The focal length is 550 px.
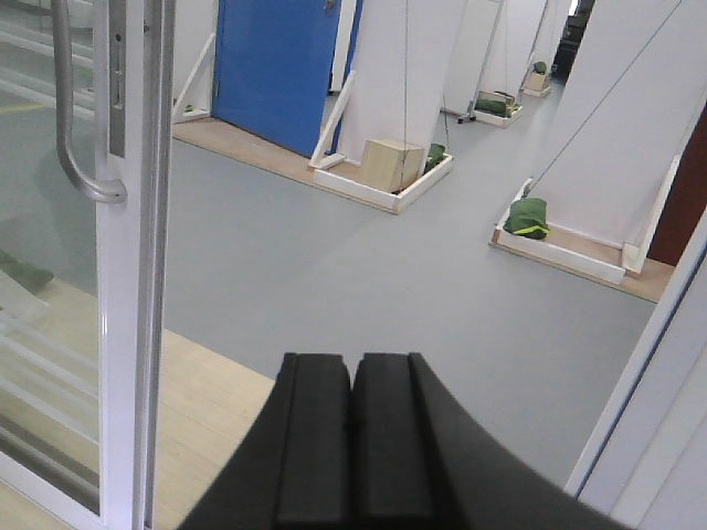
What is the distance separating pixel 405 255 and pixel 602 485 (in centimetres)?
198.9

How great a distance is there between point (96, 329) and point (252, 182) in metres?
2.209

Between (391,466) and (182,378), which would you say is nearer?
(391,466)

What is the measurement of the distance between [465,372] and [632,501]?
4.173ft

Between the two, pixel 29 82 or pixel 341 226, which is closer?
pixel 29 82

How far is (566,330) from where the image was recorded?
2208mm

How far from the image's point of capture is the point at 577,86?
2.988 meters

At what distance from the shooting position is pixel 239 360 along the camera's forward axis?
1.657 m

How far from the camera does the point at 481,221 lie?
3.148m

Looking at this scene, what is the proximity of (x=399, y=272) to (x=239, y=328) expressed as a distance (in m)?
0.831

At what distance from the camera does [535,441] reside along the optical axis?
5.258ft

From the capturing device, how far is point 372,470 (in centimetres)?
7.9

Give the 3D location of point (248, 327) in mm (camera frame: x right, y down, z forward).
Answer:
(-351, 267, 1816)

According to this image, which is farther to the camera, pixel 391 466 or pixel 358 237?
pixel 358 237

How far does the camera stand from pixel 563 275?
8.809 feet

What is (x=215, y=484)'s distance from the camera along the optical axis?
3.00 inches

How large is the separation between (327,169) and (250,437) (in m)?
3.334

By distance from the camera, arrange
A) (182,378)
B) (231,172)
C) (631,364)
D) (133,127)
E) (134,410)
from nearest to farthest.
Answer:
(631,364)
(133,127)
(134,410)
(182,378)
(231,172)

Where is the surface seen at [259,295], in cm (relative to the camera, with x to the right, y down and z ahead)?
(-34.8, 17.8, 200.7)

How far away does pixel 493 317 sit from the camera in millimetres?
2189

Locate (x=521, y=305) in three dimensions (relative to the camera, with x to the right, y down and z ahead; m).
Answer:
(0.714, 0.247, 2.327)

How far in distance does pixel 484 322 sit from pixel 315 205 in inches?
45.48

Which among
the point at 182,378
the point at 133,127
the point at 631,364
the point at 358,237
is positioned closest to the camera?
the point at 631,364
